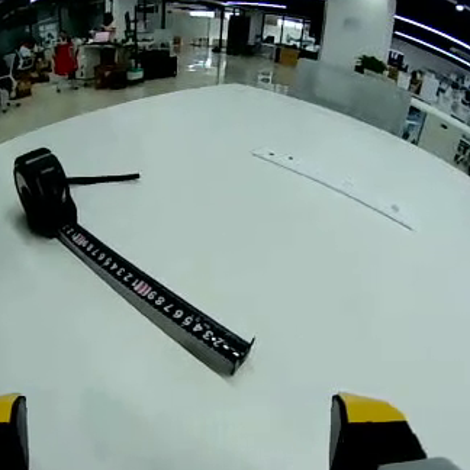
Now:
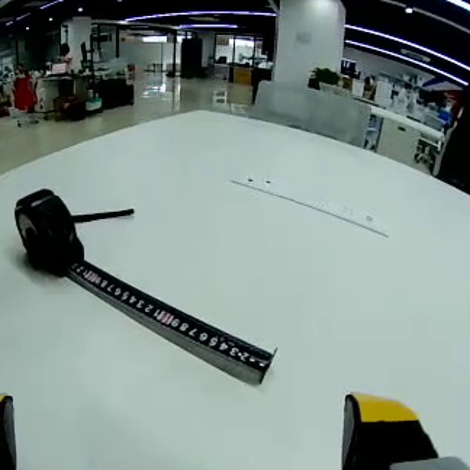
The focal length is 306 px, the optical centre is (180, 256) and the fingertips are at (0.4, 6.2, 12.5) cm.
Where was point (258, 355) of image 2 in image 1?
[234, 343]
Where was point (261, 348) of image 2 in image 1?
[238, 336]
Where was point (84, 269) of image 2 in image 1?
[74, 231]
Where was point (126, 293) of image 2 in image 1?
[109, 259]
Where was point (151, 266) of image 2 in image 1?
[144, 234]
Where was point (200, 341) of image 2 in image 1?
[174, 319]
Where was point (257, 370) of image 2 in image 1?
[229, 360]
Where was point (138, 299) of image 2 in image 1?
[119, 266]
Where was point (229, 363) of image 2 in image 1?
[201, 347]
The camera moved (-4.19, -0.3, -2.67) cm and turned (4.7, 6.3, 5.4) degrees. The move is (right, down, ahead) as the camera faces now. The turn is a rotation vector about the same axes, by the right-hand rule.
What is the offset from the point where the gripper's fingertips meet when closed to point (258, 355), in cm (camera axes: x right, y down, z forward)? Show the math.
Match in image 1: (234, 343)
Lens distortion: small
Corrected for the turn = (234, 343) rotated by (-4.7, -6.3, -5.4) degrees = (210, 365)
Disparity in x = 210 − 258 = -48 px
Pixels from centre = 210 − 180 = 30 px
Depth = (focal length × move right − pixels from centre × move ahead) / disparity = (306 × (-4.19) − 30 × (-2.67)) / (-48) = (-1282.14 − (-80.1)) / (-48) = -1202.04 / (-48) = 25.0 cm
Right of the camera ≈ 6.8 cm
Down from the camera ≈ 8.6 cm
From the fingertips = (right, down, depth) − fingertips = (6.8, 8.6, 25.0) − (0.4, 6.2, 12.5) = (6.4, 2.4, 12.5) cm
Between the fingers? no
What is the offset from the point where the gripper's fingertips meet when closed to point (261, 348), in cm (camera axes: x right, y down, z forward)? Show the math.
Match in image 1: (238, 336)
Lens distortion: small
Corrected for the turn = (238, 336) rotated by (-4.7, -6.3, -5.4) degrees = (213, 358)
Disparity in x = 213 − 261 = -48 px
Pixels from centre = 213 − 180 = 33 px
Depth = (focal length × move right − pixels from centre × move ahead) / disparity = (306 × (-4.19) − 33 × (-2.67)) / (-48) = (-1282.14 − (-88.11)) / (-48) = -1194.03 / (-48) = 24.9 cm
Right of the camera ≈ 7.0 cm
Down from the camera ≈ 7.9 cm
From the fingertips = (right, down, depth) − fingertips = (7.0, 7.9, 24.9) − (0.4, 6.2, 12.5) = (6.6, 1.7, 12.4) cm
Between the fingers? no
